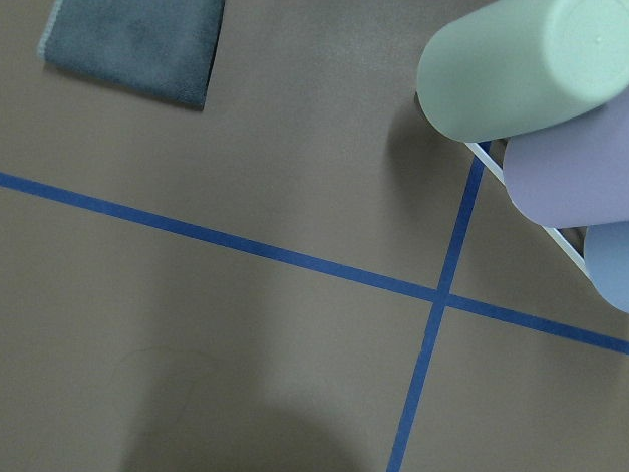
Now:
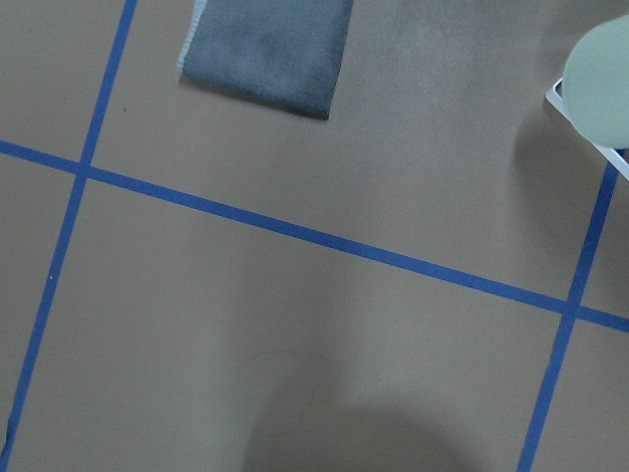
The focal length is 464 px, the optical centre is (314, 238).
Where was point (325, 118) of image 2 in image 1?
[199, 109]
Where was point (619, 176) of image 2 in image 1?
[485, 169]
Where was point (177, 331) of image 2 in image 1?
[46, 333]
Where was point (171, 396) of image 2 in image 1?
[42, 400]
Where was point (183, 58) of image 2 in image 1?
[44, 44]
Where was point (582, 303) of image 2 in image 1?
[451, 291]
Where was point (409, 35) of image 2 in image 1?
[284, 27]
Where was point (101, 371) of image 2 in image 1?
out of view
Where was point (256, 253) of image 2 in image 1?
[130, 249]
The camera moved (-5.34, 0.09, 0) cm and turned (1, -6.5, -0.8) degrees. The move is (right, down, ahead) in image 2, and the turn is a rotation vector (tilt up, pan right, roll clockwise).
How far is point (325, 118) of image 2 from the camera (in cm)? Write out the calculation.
Match in image 1: (199, 109)
Lens distortion: small
With the camera's turn undone = (199, 109) rotated by (-1, 6.5, 0.8) degrees = (256, 119)
Disparity in x = 256 - 325 = -69 px
Pixels from centre = 256 - 314 = -58 px
Depth = (focal length * move right - pixels from centre * move ahead) / disparity = (464 * (-5.34) - (-58) * 0) / (-69) = (-2477.76 - 0) / (-69) = -2477.76 / (-69) = 35.9 cm
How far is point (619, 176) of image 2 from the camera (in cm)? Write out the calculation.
Match in image 1: (485, 169)
Lens distortion: small
With the camera's turn undone = (485, 169) rotated by (-1, 6.5, 0.8) degrees = (548, 177)
Disparity in x = 548 - 619 = -71 px
Pixels from centre = 548 - 314 = 234 px
Depth = (focal length * move right - pixels from centre * move ahead) / disparity = (464 * (-5.34) - 234 * 0) / (-71) = (-2477.76 - 0) / (-71) = -2477.76 / (-71) = 34.9 cm
